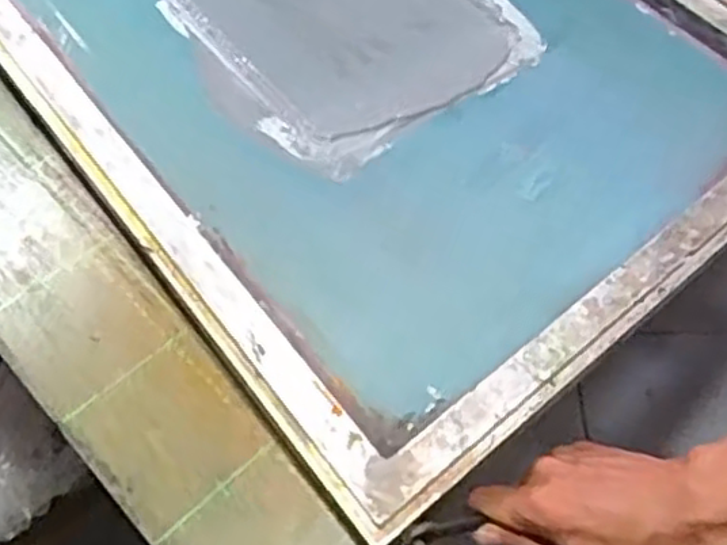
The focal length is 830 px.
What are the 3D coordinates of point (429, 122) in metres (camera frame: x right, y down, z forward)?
(0.056, -0.126, 0.678)

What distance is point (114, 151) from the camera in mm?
638

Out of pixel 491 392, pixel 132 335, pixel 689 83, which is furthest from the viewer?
pixel 689 83

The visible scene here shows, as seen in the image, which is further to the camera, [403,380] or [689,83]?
[689,83]

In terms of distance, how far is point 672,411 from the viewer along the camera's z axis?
1.68 m

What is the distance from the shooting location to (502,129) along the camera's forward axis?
2.235 ft

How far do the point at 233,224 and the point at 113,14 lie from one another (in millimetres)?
273

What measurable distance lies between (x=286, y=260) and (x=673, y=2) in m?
0.42

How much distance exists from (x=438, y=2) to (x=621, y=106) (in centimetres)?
19.4

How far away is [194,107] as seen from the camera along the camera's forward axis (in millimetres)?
685

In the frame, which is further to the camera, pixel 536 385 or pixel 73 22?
pixel 73 22

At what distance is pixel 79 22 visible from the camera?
75.0 centimetres

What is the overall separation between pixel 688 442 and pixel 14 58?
1.47m

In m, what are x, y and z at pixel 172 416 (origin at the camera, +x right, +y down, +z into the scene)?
(-0.120, 0.089, 0.555)

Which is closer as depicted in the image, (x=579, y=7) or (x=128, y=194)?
(x=128, y=194)

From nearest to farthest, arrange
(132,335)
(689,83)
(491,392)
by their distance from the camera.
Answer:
(491,392), (132,335), (689,83)

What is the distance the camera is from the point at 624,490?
497mm

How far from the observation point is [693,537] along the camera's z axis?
477 millimetres

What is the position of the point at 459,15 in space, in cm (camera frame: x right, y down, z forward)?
(8.9, -23.8, 74.3)

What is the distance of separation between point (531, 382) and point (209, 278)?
224mm

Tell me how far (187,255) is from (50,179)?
179 millimetres

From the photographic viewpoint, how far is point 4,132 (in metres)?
0.73

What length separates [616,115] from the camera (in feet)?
2.27
